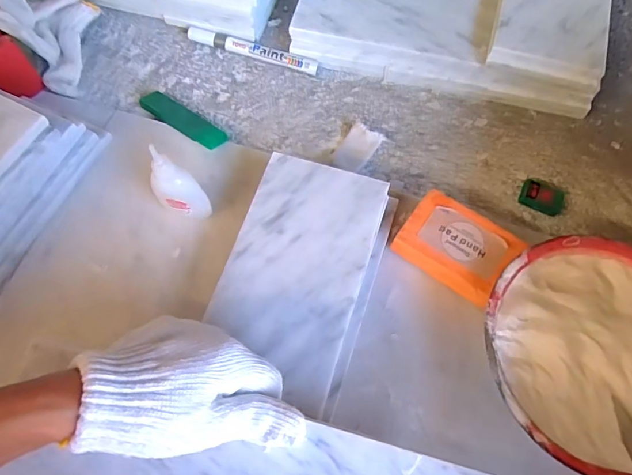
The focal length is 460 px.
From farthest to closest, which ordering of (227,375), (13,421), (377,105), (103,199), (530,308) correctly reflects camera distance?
1. (377,105)
2. (103,199)
3. (530,308)
4. (227,375)
5. (13,421)

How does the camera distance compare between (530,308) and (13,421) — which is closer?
(13,421)

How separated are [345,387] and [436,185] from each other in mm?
210

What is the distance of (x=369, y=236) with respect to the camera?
0.366 m

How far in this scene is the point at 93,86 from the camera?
48.1 centimetres

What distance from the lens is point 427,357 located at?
367 millimetres

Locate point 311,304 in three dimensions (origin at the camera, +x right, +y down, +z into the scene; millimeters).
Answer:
(-4, 50, 344)

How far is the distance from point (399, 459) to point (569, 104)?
37.8 cm

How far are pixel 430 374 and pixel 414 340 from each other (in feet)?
0.092

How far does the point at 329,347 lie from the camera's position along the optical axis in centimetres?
33.2

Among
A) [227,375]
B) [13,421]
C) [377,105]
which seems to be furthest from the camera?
[377,105]

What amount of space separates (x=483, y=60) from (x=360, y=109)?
12.8 cm

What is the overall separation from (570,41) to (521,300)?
10.52 inches

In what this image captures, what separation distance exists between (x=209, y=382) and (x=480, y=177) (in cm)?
31.9

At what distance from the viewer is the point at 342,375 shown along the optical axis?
355mm

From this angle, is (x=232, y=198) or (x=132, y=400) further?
(x=232, y=198)

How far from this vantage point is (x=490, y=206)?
16.95 inches

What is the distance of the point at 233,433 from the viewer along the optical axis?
0.847 ft

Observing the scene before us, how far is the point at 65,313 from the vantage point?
36.1 centimetres

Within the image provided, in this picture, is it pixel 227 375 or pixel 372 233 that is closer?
pixel 227 375

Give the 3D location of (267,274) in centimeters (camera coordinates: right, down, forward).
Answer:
(-3.7, 2.8, 35.2)

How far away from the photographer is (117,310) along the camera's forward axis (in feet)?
1.215

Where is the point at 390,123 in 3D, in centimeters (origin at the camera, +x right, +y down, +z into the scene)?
(7.6, -11.6, 46.8)
